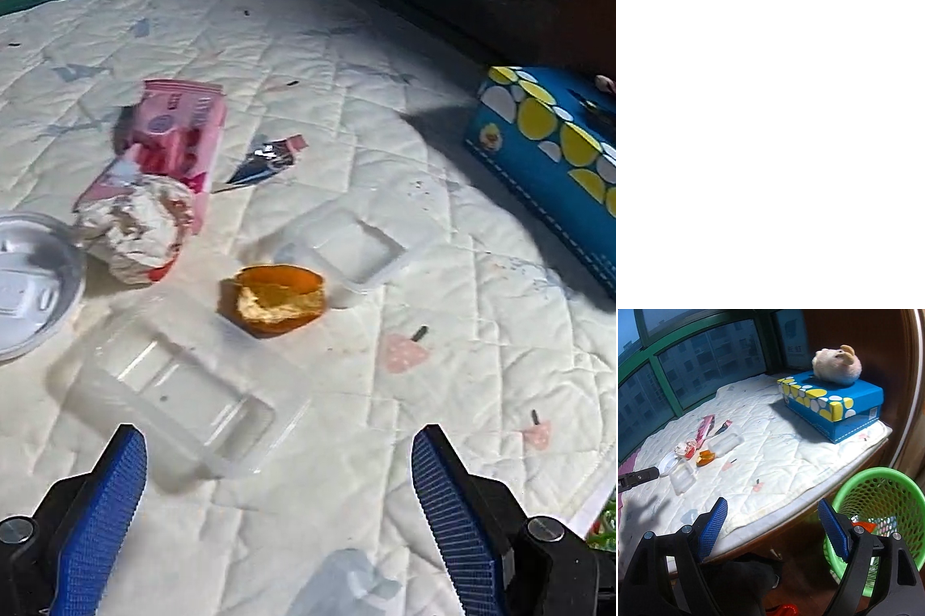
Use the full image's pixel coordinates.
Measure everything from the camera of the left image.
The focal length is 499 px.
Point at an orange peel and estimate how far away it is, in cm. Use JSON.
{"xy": [281, 298], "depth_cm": 25.1}
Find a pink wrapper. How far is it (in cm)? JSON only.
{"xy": [179, 135], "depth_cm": 30.8}
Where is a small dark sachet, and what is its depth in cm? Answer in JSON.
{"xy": [268, 158], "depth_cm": 34.4}
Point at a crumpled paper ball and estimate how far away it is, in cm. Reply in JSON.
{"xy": [138, 226], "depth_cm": 22.2}
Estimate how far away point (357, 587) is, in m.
0.184
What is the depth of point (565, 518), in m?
0.218
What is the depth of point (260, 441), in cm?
22.1
